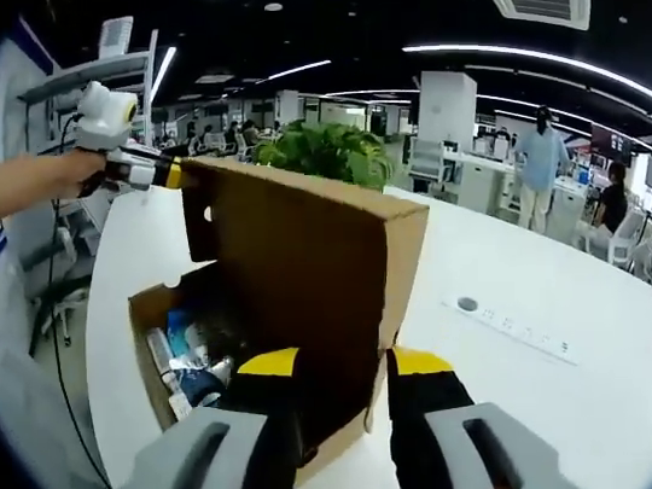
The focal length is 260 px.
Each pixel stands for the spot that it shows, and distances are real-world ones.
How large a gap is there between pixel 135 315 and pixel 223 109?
696.4 cm

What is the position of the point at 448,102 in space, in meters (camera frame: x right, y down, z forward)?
(2.535, -3.012, 4.293)

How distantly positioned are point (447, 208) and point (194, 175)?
857 millimetres

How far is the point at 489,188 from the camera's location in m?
2.476

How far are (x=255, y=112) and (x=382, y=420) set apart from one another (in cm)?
707.4

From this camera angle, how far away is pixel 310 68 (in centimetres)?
494.1

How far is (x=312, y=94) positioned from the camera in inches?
224.88

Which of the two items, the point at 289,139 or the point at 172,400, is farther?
the point at 289,139

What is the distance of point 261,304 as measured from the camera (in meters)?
0.264

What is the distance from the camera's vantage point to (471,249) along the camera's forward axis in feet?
1.910

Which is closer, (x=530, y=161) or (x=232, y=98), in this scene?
(x=530, y=161)

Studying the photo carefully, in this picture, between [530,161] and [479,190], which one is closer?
[530,161]

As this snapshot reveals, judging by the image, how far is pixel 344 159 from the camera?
579mm

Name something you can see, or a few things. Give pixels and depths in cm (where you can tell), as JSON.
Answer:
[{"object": "white power strip", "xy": [513, 325], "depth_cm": 33.2}, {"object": "raised lid", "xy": [296, 255]}, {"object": "box", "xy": [146, 315], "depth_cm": 28.5}]

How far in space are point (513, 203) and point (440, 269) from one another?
8.700 ft

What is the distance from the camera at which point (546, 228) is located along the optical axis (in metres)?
1.959

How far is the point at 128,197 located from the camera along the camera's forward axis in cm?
110.2

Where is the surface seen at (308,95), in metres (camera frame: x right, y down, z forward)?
(-0.504, -3.778, 5.700)
